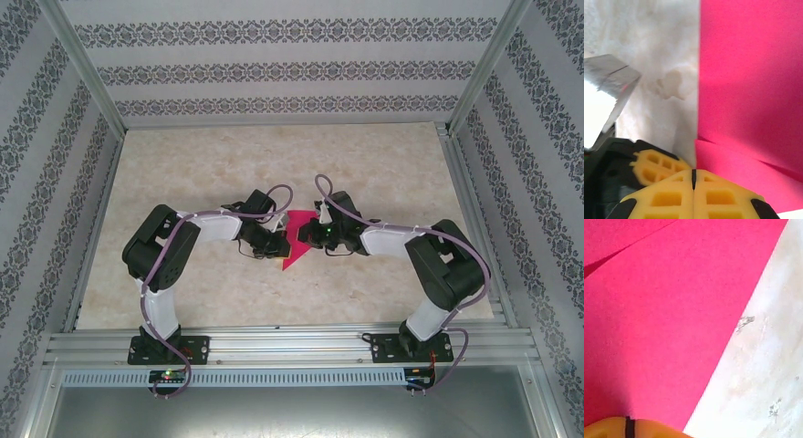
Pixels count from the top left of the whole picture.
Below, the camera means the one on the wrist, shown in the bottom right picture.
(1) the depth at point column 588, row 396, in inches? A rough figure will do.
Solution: 3 inches
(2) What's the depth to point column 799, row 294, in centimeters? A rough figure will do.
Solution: 14 centimeters
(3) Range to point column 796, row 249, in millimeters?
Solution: 129 millimeters
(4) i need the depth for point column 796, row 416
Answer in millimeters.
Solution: 182 millimeters
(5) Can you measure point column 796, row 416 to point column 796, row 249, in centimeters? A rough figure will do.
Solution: 8 centimeters
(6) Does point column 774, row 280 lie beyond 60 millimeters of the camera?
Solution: Yep
